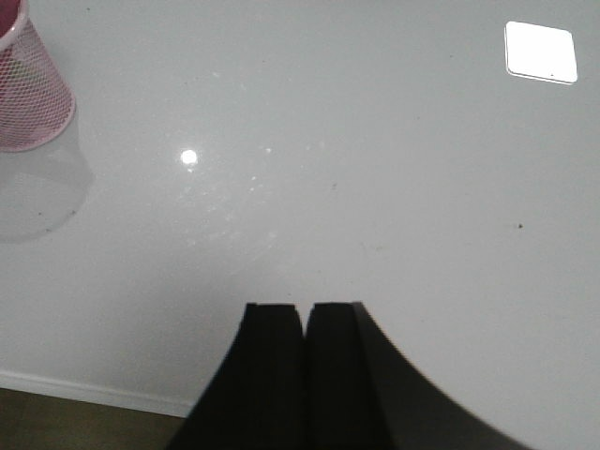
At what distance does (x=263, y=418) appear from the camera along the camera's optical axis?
7.5cm

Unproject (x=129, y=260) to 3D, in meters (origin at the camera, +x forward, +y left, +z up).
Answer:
(0.337, 0.122, -0.033)

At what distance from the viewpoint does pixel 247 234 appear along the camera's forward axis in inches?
13.86

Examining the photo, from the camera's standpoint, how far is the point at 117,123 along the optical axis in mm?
387

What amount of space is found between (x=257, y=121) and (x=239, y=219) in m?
0.094

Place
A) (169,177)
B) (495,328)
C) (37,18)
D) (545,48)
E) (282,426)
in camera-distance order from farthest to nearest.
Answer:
(545,48) > (37,18) > (169,177) > (495,328) > (282,426)

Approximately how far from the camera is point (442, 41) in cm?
45.4

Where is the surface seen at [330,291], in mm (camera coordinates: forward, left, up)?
(338, -25, -56)

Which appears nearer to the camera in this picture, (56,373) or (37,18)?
(56,373)

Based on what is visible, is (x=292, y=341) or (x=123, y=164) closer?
(x=292, y=341)

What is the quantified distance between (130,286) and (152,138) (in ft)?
0.414

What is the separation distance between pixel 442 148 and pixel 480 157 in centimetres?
3.2

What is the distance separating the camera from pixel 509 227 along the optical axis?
0.370 meters

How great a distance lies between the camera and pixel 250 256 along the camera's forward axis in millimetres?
345

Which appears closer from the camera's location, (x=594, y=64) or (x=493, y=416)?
(x=493, y=416)

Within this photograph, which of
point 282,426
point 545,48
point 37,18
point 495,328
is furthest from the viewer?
point 545,48

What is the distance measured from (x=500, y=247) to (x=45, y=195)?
0.352 m

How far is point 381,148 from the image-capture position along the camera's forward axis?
1.295 ft

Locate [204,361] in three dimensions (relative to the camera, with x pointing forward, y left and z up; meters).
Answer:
(0.311, 0.062, -0.099)

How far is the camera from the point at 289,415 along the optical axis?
76 millimetres

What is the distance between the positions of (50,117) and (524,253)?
0.383m

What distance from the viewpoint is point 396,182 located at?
0.381 meters

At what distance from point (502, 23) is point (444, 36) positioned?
66 mm
